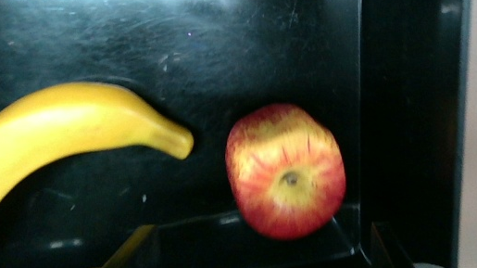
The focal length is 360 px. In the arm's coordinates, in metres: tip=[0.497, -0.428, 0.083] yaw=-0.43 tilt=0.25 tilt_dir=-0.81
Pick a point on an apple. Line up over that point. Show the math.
Apple: at (283, 160)
Going straight down, the gripper lands at: (259, 206)
Offset right in the picture ≈ 0.013 m
Offset up in the picture ≈ 0.024 m
Picture right, in the arm's axes = (cos(yaw), sin(yaw)) = (cos(-0.43), sin(-0.43)) = (0.909, -0.417)
Picture up, in the arm's axes = (-sin(yaw), cos(yaw)) = (0.417, 0.909)
Move = offset right × picture right + offset up × picture up = 0.013 × (0.909, -0.417) + 0.024 × (0.417, 0.909) = (0.022, 0.016) m
New position = tip + move = (0.497, -0.428) + (0.022, 0.016) = (0.519, -0.412) m
Length of the move = √(0.022² + 0.016²) = 0.027 m
Lined up already (within 0.02 m)? 0.027 ≥ 0.02, so no
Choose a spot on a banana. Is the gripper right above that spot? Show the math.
Banana: at (69, 119)
Going straight down, the gripper lands at: (259, 206)
Offset right in the picture ≈ -0.094 m
Offset up in the picture ≈ 0.047 m
Picture right, in the arm's axes = (cos(yaw), sin(yaw)) = (cos(-0.43), sin(-0.43)) = (0.909, -0.417)
Picture up, in the arm's axes = (-sin(yaw), cos(yaw)) = (0.417, 0.909)
Move = offset right × picture right + offset up × picture up = -0.094 × (0.909, -0.417) + 0.047 × (0.417, 0.909) = (-0.066, 0.082) m
New position = tip + move = (0.497, -0.428) + (-0.066, 0.082) = (0.431, -0.346) m
Length of the move = √((-0.066)² + 0.082²) = 0.105 m
Lined up (within 0.02 m)? 0.105 ≥ 0.02, so no
